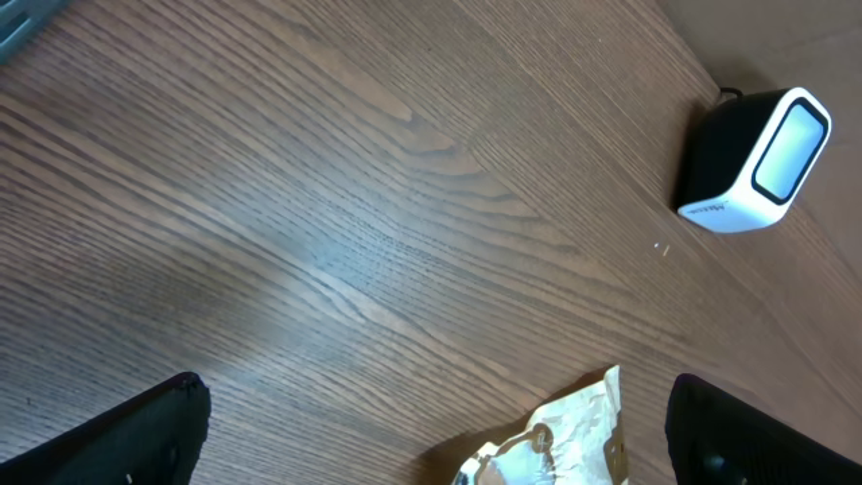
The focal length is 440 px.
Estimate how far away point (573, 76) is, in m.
0.365
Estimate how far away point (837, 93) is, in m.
0.415
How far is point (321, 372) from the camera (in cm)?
26.9
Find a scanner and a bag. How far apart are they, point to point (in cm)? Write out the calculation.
Scanner: at (754, 159), depth: about 37.4 cm
Bag: at (559, 438), depth: about 34.7 cm
Gap across the image: about 28.9 cm
Depth gap = 37.4 - 34.7 = 2.7 cm
Distance = sqrt(gap across the image^2 + depth gap^2) = sqrt(28.9^2 + 2.7^2) = 29.0 cm
